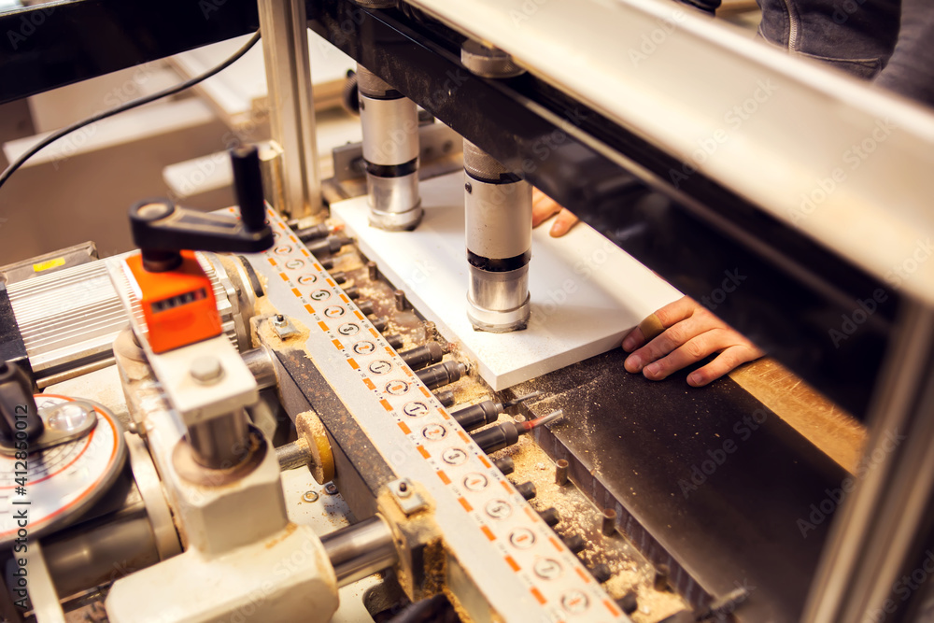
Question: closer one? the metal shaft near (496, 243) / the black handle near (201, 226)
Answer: The black handle.

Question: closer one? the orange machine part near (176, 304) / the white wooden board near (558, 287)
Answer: The orange machine part.

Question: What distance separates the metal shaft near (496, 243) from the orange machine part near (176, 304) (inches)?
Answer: About 13.3in.

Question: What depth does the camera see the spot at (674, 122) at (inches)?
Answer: About 27.8in.

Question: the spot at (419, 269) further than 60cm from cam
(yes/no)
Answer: Yes.

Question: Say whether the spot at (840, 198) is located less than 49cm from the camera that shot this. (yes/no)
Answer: No.

